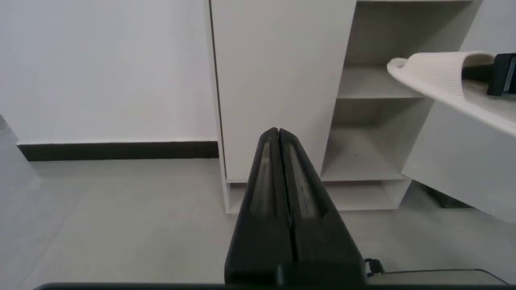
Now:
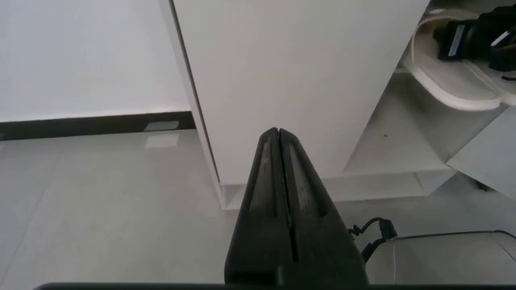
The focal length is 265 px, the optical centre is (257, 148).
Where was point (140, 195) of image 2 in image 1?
[161, 203]
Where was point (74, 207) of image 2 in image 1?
[107, 211]
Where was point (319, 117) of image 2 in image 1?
[298, 128]
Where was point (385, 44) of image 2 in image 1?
[332, 77]
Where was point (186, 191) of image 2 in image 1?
[199, 201]
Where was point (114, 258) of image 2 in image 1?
[137, 249]
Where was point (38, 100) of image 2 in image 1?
[90, 130]
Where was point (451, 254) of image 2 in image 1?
[417, 250]
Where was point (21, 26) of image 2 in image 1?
[97, 76]
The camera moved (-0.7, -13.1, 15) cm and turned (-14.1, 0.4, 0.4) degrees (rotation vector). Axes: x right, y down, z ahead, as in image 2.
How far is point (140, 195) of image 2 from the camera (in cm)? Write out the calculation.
Match in image 1: (161, 203)
Lens distortion: small
Corrected for the turn = (161, 203) rotated by (14.1, -0.4, -0.4) degrees = (161, 138)
Shift in y = 138 - 195 = -57 px
Pixels from centre = 138 - 148 = -10 px
Depth = (focal length * move down - pixels from centre * move ahead) / shift = (265 * (-13.1) - (-10) * 15) / (-57) = (-3471.5 - (-150)) / (-57) = -3321.5 / (-57) = 58.3 cm
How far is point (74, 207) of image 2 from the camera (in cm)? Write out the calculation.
Match in image 1: (107, 211)
Lens distortion: small
Corrected for the turn = (107, 211) rotated by (14.1, -0.4, -0.4) degrees = (109, 146)
Shift in y = 146 - 207 = -61 px
Pixels from centre = 146 - 148 = -2 px
Depth = (focal length * move down - pixels from centre * move ahead) / shift = (265 * (-13.1) - (-2) * 15) / (-61) = (-3471.5 - (-30)) / (-61) = -3441.5 / (-61) = 56.4 cm
